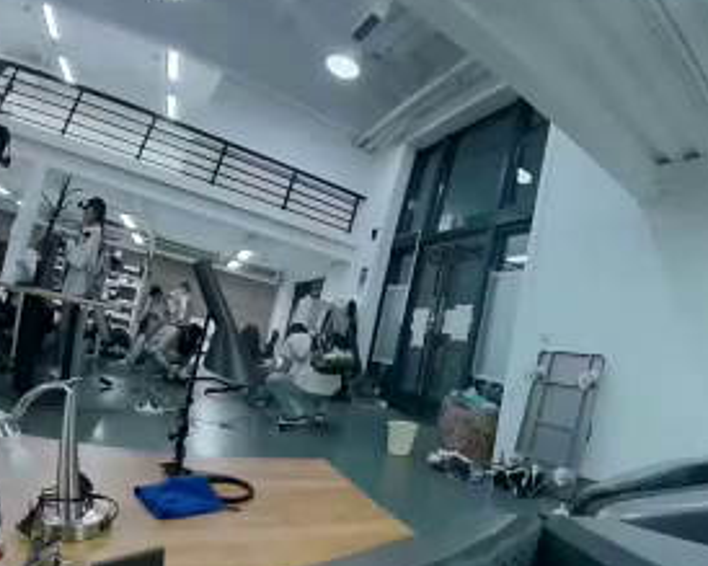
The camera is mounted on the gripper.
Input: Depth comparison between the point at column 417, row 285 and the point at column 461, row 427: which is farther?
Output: The point at column 417, row 285
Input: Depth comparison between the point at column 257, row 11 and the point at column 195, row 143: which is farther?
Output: The point at column 195, row 143
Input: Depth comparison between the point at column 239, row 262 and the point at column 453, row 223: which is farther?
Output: The point at column 239, row 262
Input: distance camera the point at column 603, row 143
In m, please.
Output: ~2.00 m
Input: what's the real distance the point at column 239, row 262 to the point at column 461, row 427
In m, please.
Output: ~4.39 m
